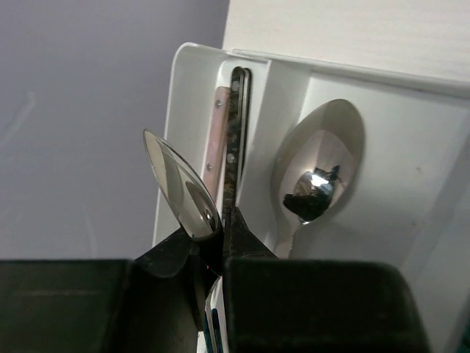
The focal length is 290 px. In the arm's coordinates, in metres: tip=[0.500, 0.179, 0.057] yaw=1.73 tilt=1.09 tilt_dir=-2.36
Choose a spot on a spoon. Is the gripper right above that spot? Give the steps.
Spoon: at (319, 154)
Going straight down, the gripper lands at: (253, 206)
Error right in the image ≈ 0.034 m
Error up in the image ≈ 0.030 m
Image right, in the arm's axes = (cos(yaw), sin(yaw)) = (cos(1.73), sin(1.73)) = (-0.159, 0.987)
Image up, in the arm's axes = (-sin(yaw), cos(yaw)) = (-0.987, -0.159)
Move = error right × image right + error up × image up = 0.034 × (-0.159, 0.987) + 0.030 × (-0.987, -0.159) = (-0.035, 0.029) m
Target = tip + move = (0.500, 0.179) + (-0.035, 0.029) = (0.465, 0.208) m
Distance to move = √((-0.035)² + 0.029²) = 0.045 m
Lined up (within 0.02 m)? 0.045 ≥ 0.02, so no
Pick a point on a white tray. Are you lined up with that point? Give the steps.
White tray: at (404, 218)
Going straight down, the gripper lands at: (253, 206)
Error right in the image ≈ 0.074 m
Error up in the image ≈ 0.003 m
Image right, in the arm's axes = (cos(yaw), sin(yaw)) = (cos(1.73), sin(1.73)) = (-0.159, 0.987)
Image up, in the arm's axes = (-sin(yaw), cos(yaw)) = (-0.987, -0.159)
Move = error right × image right + error up × image up = 0.074 × (-0.159, 0.987) + 0.003 × (-0.987, -0.159) = (-0.015, 0.073) m
Target = tip + move = (0.500, 0.179) + (-0.015, 0.073) = (0.485, 0.252) m
Distance to move = √((-0.015)² + 0.073²) = 0.075 m
Lined up (within 0.02 m)? 0.075 ≥ 0.02, so no
